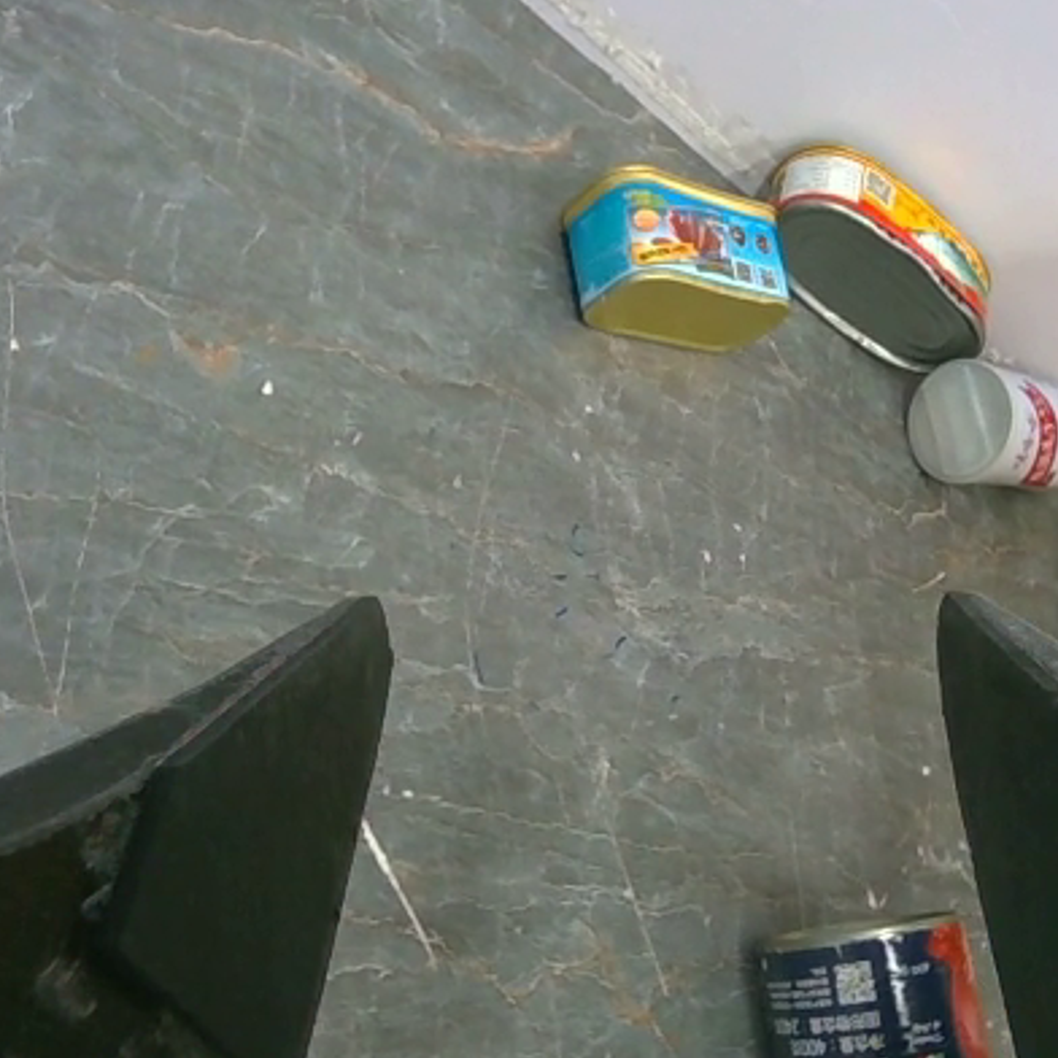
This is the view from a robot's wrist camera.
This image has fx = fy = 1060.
1. If depth keying removed only the more distant of the white-lidded can @ [991, 425] and the labelled can @ [878, 1026], would the labelled can @ [878, 1026] stay in the picture?
(A) no
(B) yes
B
2. If you stood beside the camera facing the same way as the lens, which side is the white-lidded can @ [991, 425] on, right or left?
(A) right
(B) left
A
3. For a loop over y counting up from 0 in top-left-origin pixel coordinates, which is reached first, the white-lidded can @ [991, 425] or the labelled can @ [878, 1026]?
(A) the white-lidded can
(B) the labelled can
A
